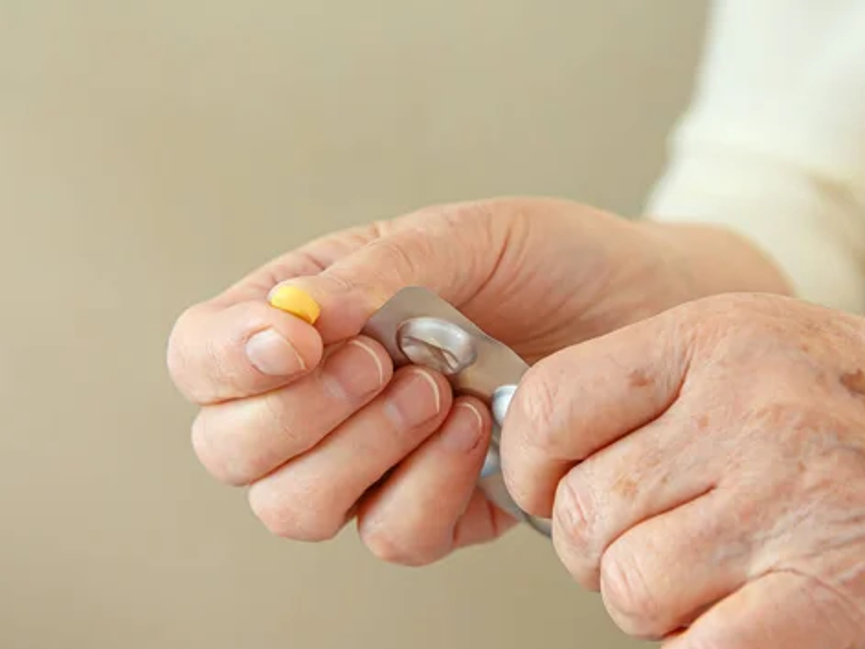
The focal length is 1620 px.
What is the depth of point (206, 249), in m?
0.432
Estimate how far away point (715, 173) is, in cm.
41.6
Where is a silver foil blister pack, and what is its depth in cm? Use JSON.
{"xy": [461, 368], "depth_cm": 28.9}
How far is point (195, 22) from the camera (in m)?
0.424
